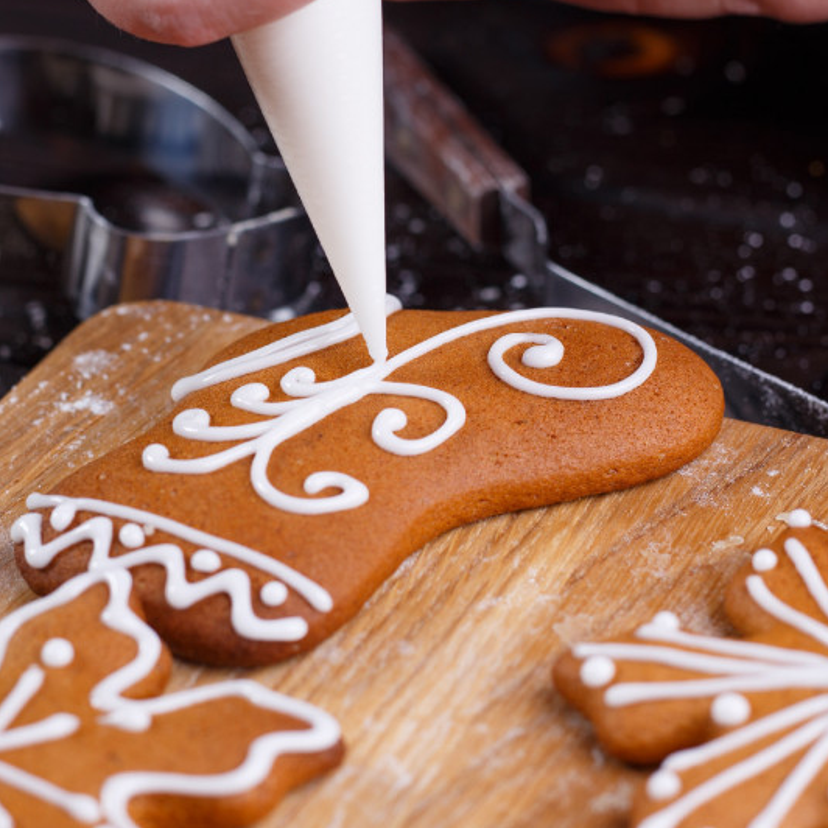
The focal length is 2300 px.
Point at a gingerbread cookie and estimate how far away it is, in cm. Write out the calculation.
Position in the image: (360, 463)
Endpoints: (24, 571), (696, 358)
Size in the image = √((696 − 24)² + (571 − 358)²) = 705 px
True size ≈ 9.4 cm
Depth = focal length × true size / size in the image = 2300 × 9.4 / 705 = 30.7 cm
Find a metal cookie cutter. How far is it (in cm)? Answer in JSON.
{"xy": [89, 182], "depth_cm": 42.0}
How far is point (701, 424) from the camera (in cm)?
31.1
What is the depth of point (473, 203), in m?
0.39
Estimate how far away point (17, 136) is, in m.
0.43
